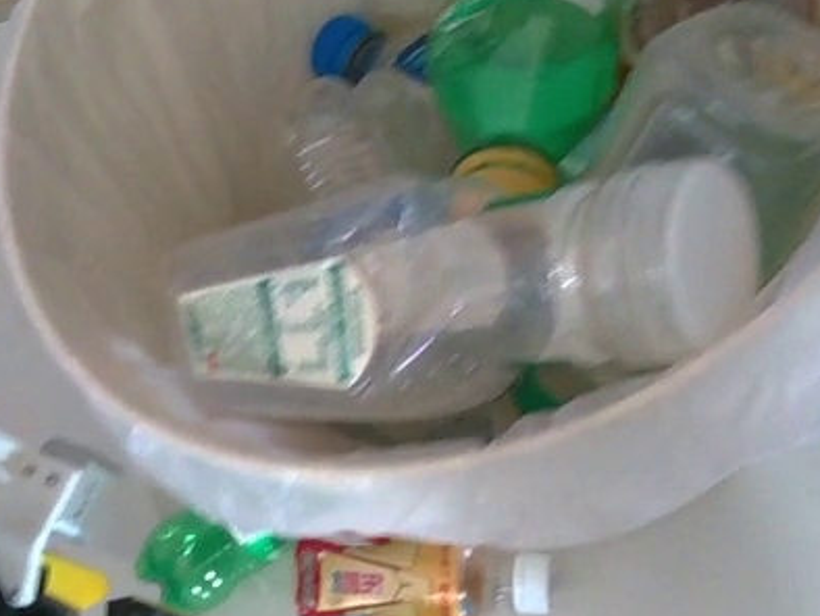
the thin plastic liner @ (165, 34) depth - 12.1 in
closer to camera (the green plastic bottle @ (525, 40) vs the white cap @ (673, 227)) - the white cap
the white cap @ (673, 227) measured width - 1.3 in
